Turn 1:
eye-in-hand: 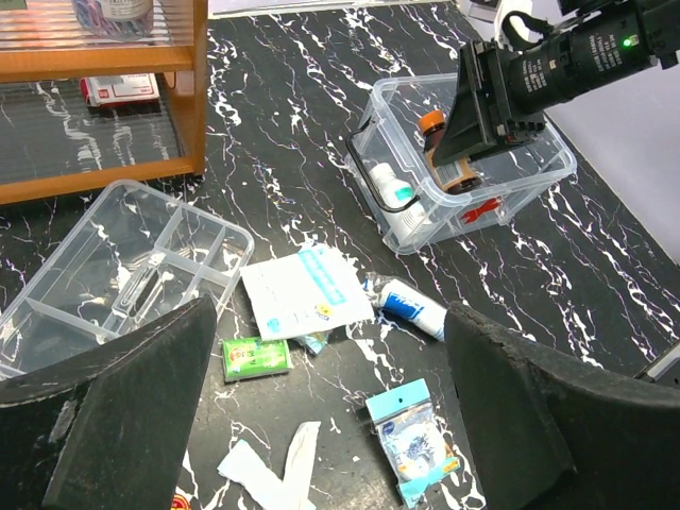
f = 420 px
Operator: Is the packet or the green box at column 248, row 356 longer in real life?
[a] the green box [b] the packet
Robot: [b]
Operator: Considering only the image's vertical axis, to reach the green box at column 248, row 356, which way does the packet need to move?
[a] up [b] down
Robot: [a]
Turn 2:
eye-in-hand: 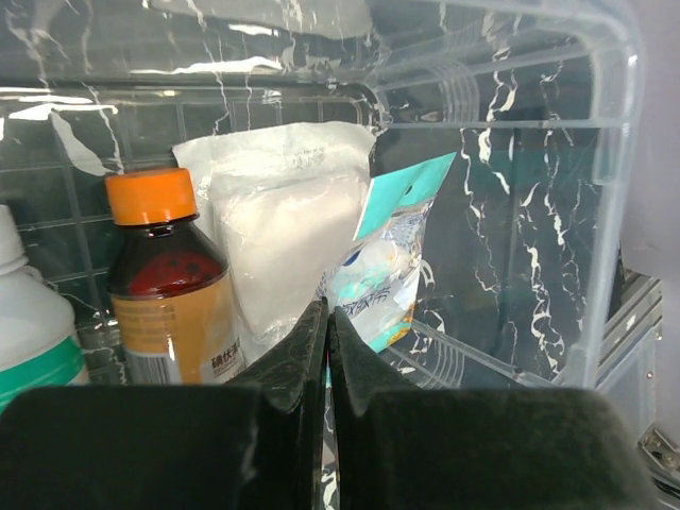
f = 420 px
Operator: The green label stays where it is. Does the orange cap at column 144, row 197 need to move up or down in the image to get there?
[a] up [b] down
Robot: [b]
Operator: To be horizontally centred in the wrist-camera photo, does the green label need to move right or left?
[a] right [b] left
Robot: [a]
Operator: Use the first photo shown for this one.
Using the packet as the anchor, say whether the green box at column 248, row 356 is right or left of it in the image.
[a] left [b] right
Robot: [a]
